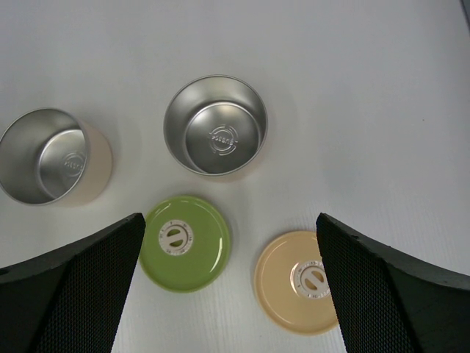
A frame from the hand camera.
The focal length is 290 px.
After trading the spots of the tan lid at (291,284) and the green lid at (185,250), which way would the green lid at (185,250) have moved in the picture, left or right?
Right.

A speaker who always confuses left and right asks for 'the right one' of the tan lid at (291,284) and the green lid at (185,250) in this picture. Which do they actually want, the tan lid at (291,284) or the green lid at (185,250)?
The green lid.

